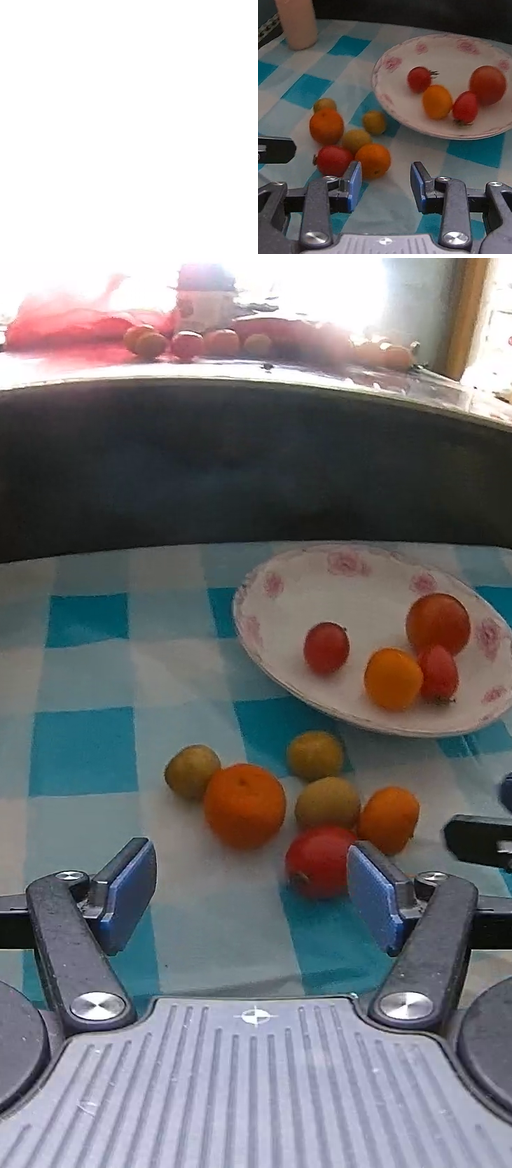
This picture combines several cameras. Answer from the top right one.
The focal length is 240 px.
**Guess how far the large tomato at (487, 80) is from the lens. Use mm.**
235

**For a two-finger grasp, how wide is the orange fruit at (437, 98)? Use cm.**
3.1

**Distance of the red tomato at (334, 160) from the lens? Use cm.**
20.6

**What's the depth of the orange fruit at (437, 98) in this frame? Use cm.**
23.5

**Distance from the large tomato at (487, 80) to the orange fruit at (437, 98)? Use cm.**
5.9

